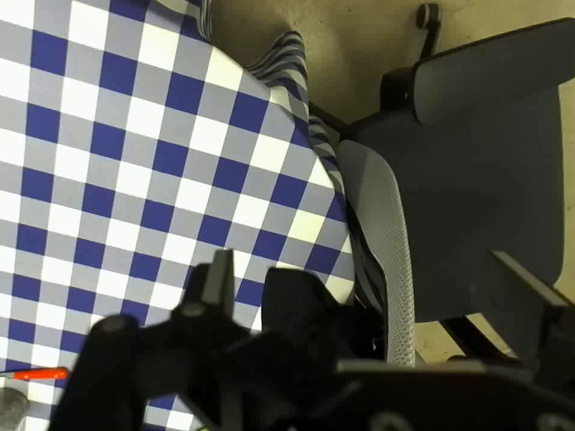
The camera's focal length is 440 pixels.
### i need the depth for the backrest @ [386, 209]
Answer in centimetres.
Around 59.2 centimetres

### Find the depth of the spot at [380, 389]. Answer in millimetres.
Around 90 millimetres

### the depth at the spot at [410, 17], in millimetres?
Around 1271 millimetres

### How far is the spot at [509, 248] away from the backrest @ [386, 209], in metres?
Around 0.550 metres

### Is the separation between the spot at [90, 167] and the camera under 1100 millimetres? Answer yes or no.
Yes

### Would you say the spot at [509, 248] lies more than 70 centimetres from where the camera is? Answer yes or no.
Yes

